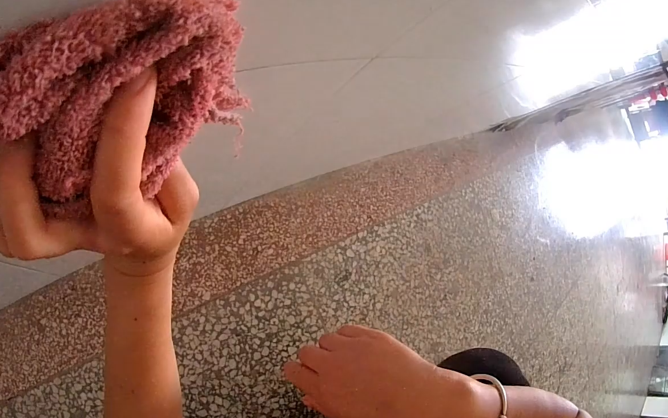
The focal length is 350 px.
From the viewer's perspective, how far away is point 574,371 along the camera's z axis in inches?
46.72

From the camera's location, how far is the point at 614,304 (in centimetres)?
164.6

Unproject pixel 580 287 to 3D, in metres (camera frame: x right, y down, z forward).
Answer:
(1.160, 0.319, 1.324)

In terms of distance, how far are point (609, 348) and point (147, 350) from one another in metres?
2.333

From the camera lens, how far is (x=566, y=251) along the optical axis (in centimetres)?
126.9

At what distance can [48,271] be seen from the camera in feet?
1.347

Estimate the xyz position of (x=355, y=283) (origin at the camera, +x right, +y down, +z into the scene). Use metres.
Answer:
(0.044, 0.150, 0.704)

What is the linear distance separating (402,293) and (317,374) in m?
0.543

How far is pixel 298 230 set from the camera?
660mm

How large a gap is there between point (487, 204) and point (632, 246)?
2348 mm

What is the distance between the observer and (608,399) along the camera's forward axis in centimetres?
148.6

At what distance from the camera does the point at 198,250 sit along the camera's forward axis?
0.561 metres

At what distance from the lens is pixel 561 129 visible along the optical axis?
64.06 inches

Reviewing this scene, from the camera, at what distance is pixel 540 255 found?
1.140 metres

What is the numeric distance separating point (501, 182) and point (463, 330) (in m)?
0.516

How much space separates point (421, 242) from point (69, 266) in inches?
29.02

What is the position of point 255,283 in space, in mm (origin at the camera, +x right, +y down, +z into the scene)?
(-138, 129, 599)
